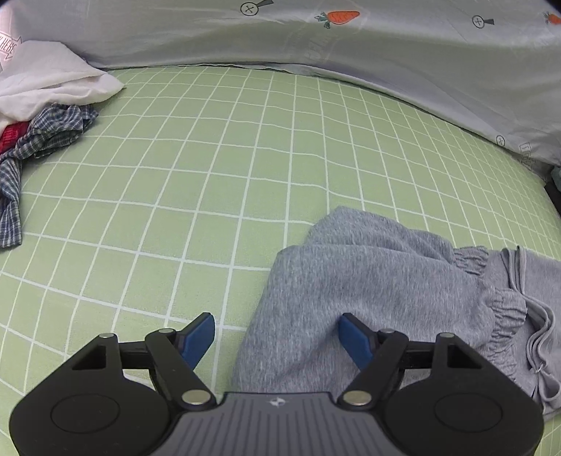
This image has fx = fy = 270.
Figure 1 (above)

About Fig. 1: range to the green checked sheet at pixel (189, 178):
24.7 cm.
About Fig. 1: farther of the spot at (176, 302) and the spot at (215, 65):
The spot at (215, 65).
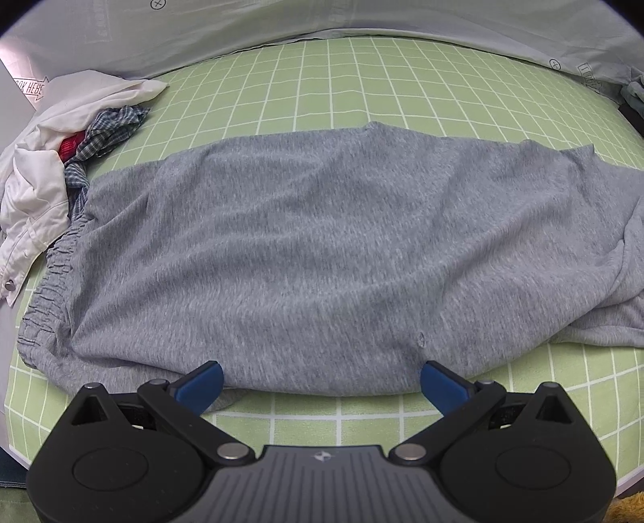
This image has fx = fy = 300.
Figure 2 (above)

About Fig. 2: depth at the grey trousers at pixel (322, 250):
19.1 cm.
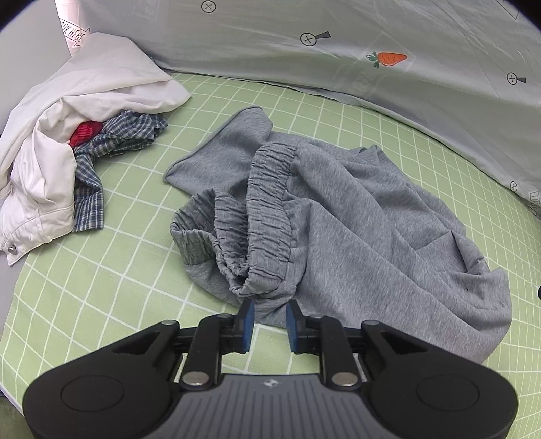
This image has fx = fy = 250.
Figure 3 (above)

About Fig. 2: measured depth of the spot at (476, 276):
15.9 cm.
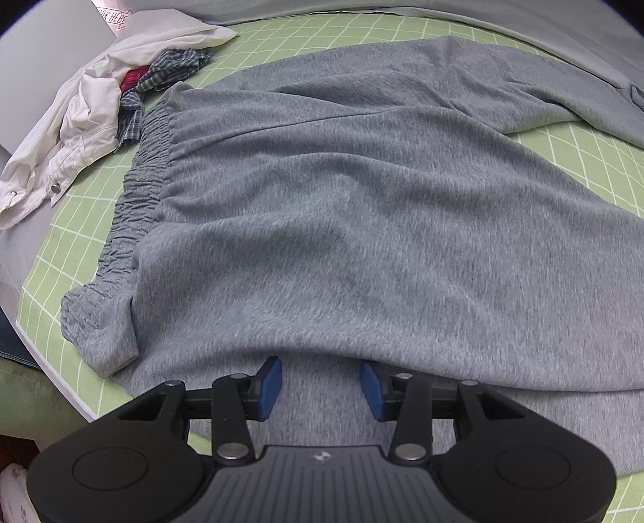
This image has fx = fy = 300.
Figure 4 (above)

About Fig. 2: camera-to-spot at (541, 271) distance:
15.8 cm.
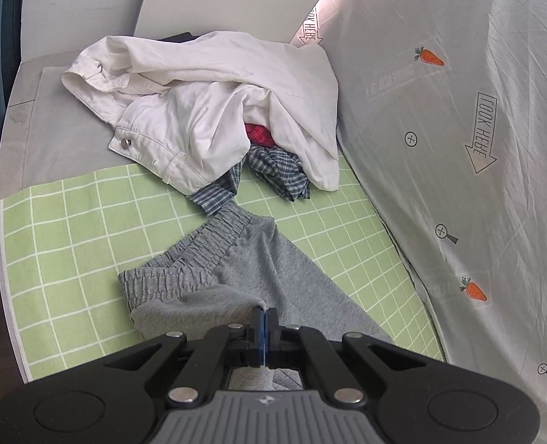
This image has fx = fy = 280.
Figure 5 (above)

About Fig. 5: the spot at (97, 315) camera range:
24.6 cm.
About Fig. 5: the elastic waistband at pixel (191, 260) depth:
31.8 cm.
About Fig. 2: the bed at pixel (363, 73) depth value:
31.9 cm.
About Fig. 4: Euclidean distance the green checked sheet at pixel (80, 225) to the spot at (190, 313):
22.5 cm.
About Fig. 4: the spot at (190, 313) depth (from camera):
18.3 cm.
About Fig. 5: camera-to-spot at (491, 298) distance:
42.8 cm.
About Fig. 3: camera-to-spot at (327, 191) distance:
25.5 cm.
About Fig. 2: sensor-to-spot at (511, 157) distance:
22.0 cm.
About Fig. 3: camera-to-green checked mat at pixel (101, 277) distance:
23.9 cm.
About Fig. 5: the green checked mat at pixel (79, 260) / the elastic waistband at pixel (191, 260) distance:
13.7 cm.
